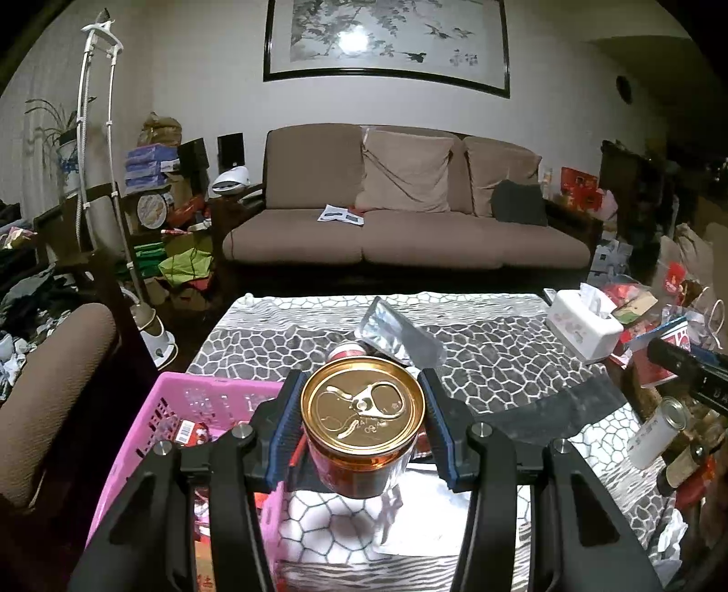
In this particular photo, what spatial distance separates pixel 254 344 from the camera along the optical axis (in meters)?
0.519

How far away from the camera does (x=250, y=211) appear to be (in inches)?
55.15

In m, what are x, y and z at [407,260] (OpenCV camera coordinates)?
(0.180, -0.183, 1.134)

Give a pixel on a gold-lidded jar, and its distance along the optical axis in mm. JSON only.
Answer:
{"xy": [363, 410], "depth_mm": 103}

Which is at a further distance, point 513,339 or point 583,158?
point 583,158

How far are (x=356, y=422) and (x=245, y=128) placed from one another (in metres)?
1.988

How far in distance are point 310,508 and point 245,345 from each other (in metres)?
0.344

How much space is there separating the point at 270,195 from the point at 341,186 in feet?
1.412

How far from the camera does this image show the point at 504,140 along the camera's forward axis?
5.209 feet

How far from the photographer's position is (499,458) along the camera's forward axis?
6.1 centimetres

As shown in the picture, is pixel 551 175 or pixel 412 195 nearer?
pixel 412 195

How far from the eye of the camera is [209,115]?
4.548 feet

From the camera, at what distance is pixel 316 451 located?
9.9cm

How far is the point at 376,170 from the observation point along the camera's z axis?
1.423 metres

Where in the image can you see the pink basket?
[150,437]

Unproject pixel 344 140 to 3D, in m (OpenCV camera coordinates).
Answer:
(-0.107, -0.945, 1.418)

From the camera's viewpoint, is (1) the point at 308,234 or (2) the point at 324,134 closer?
(1) the point at 308,234

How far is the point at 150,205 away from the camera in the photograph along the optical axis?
4.128 feet

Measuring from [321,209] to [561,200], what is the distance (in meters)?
1.737
